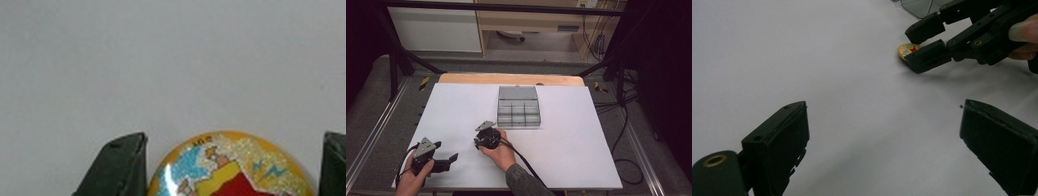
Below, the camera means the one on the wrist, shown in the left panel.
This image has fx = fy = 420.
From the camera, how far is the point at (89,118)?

Somewhere near 12.8 centimetres.

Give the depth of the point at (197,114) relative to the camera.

Around 12.7 centimetres.

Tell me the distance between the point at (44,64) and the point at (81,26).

Looks like 1.9 centimetres.

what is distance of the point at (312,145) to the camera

It's about 11.8 centimetres away.

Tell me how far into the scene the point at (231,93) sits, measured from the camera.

About 13.0 centimetres from the camera.

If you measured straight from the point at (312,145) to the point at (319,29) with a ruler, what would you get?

Around 4.6 centimetres, point to point.

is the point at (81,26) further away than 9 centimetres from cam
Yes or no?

yes

